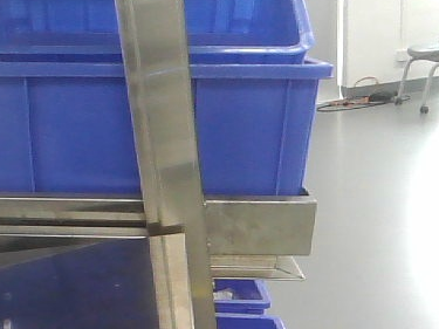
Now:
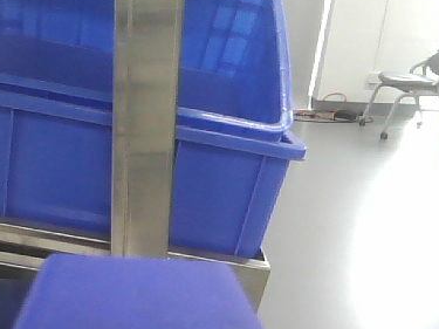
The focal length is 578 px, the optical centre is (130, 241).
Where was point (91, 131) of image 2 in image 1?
[108, 87]
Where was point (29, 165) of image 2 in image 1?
[51, 135]
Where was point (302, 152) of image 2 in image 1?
[329, 68]
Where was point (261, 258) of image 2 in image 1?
[306, 193]
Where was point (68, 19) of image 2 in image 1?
[73, 6]
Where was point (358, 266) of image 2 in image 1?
[421, 237]
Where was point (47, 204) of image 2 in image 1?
[75, 173]
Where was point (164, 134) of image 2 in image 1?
[178, 65]
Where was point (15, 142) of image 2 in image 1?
[33, 113]
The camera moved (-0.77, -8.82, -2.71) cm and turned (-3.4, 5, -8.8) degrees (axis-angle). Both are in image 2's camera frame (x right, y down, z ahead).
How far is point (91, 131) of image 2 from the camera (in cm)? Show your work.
In image 1: (108, 87)
Lens distortion: small
Corrected for the turn = (108, 87) rotated by (3.4, -5, 8.8) degrees = (84, 43)
Disparity in y = 43 - 131 = -88 px
Pixels from centre = 43 - 241 = -198 px
Depth = (focal length * move down - pixels from centre * move ahead) / disparity = (578 * (-8.82) - (-198) * (-2.71)) / (-88) = (-5097.96 - 536.58) / (-88) = -5634.54 / (-88) = 64.0 cm
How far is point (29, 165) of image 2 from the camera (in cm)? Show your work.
In image 1: (51, 135)
Lens distortion: small
Corrected for the turn = (51, 135) rotated by (3.4, -5, 8.8) degrees = (18, 82)
Disparity in y = 82 - 165 = -83 px
Pixels from centre = 82 - 241 = -159 px
Depth = (focal length * move down - pixels from centre * move ahead) / disparity = (578 * (-8.82) - (-159) * (-2.71)) / (-83) = (-5097.96 - 430.89) / (-83) = -5528.85 / (-83) = 66.6 cm
